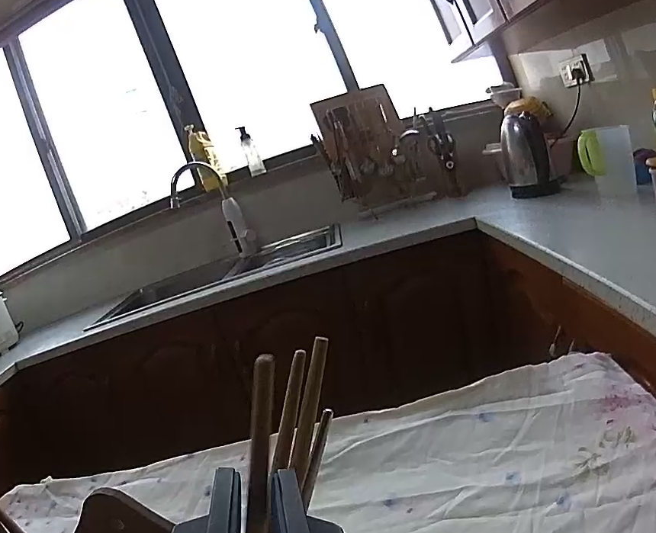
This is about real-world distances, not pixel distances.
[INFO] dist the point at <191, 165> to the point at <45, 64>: 101 centimeters
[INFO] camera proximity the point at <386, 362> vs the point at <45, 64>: the point at <386, 362>
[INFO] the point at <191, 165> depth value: 159 centimeters
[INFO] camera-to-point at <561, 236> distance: 77 centimeters
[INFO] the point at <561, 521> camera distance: 28 centimeters
